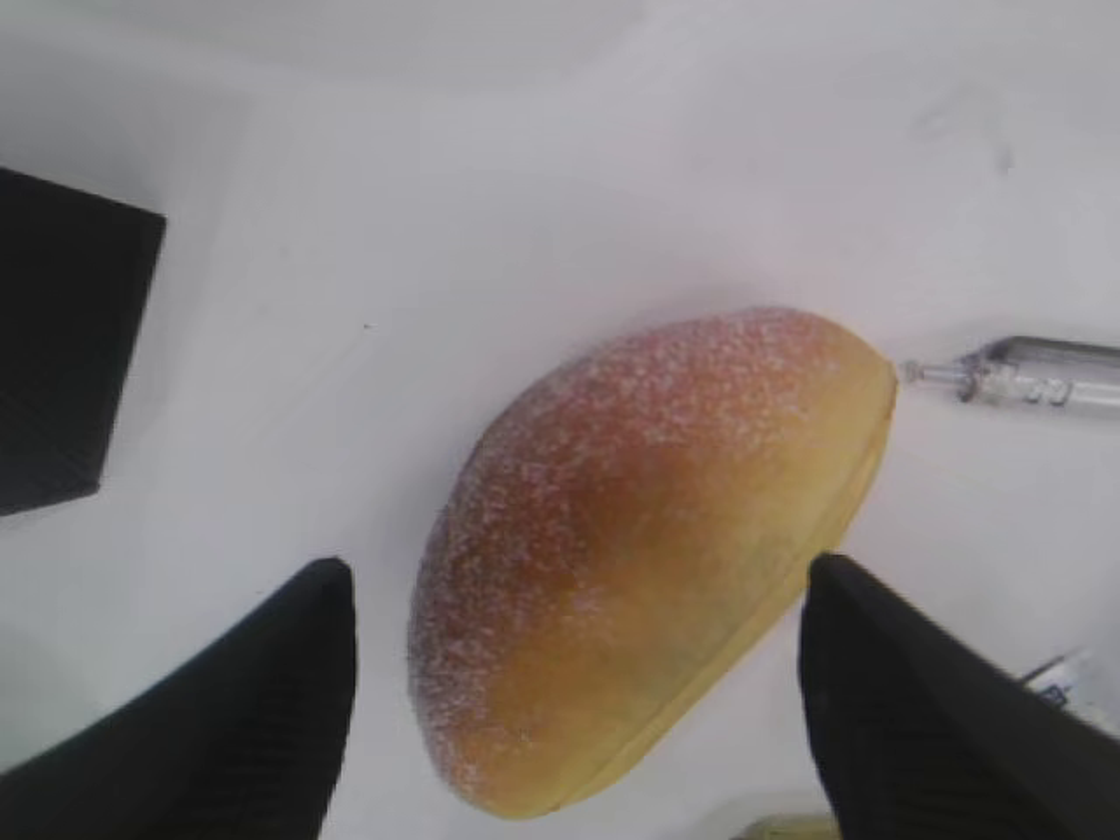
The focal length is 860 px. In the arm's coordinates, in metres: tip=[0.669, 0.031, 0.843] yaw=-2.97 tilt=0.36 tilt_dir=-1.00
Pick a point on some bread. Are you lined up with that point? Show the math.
Bread: pixel (636, 520)
Spot straight below the gripper: (595, 577)
Error right in the picture ~ 0.007 m
Error up in the picture ~ 0.009 m
Picture right, in the arm's axes = (cos(yaw), sin(yaw)) = (cos(-2.97), sin(-2.97)) = (-0.985, -0.171)
Picture up, in the arm's axes = (-sin(yaw), cos(yaw)) = (0.171, -0.985)
Move = error right * picture right + error up * picture up = 0.007 * (-0.985, -0.171) + 0.009 * (0.171, -0.985) = (-0.005, -0.010) m
New position = tip + move = (0.669, 0.031) + (-0.005, -0.010) = (0.664, 0.021) m
Distance to move = sqrt((-0.005)**2 + (-0.010)**2) = 0.011 m
Lined up (within 0.02 m)? 0.011 < 0.02, so yes
